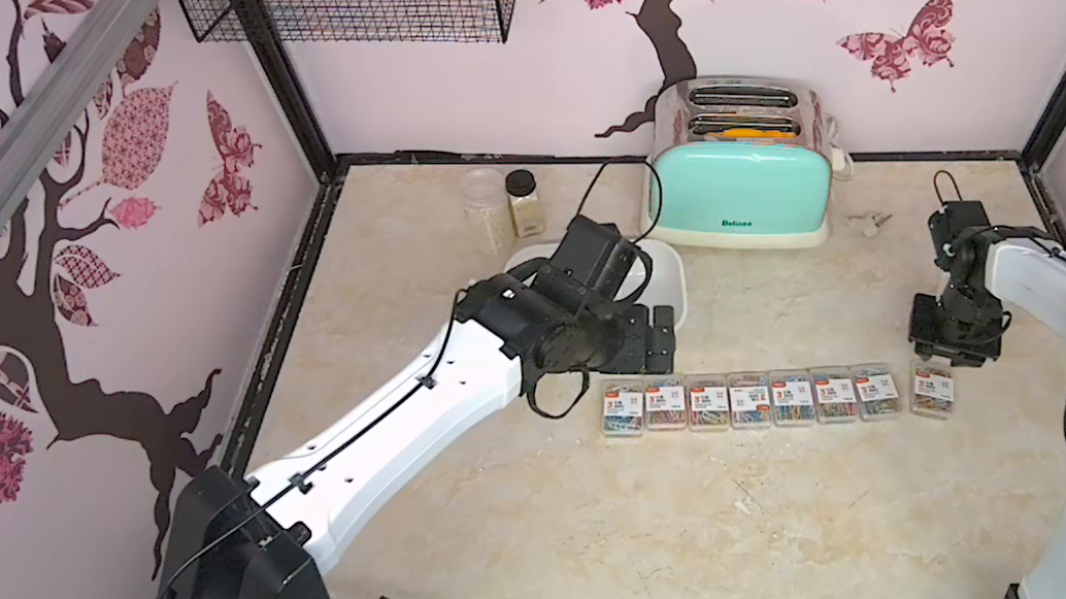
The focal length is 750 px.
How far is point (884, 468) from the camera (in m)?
0.908
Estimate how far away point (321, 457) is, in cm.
45.2
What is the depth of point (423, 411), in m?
0.489
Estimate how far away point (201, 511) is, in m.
0.420
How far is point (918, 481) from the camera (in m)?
0.896
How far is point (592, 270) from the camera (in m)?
0.606
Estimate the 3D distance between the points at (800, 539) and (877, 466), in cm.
13.7
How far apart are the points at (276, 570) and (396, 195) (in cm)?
87.2
